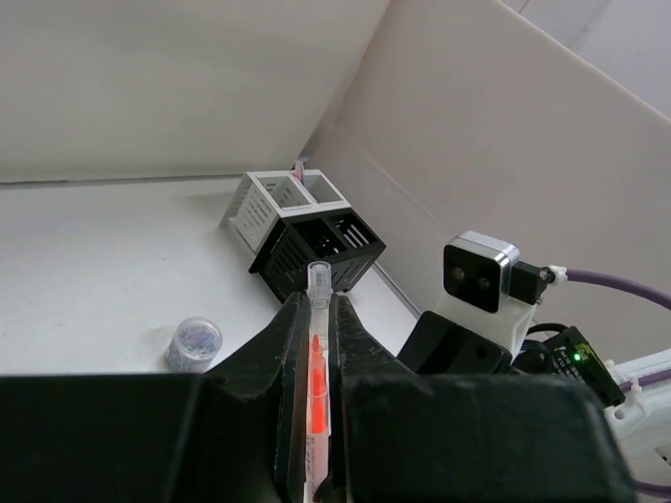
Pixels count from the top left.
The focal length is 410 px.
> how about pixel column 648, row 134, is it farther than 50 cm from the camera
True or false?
true
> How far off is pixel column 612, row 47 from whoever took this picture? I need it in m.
1.431 m
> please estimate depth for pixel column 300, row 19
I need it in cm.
69.9 cm
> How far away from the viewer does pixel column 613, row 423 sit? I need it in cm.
33.2 cm
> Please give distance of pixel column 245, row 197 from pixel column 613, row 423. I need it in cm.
58.1 cm
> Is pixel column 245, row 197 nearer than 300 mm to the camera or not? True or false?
false
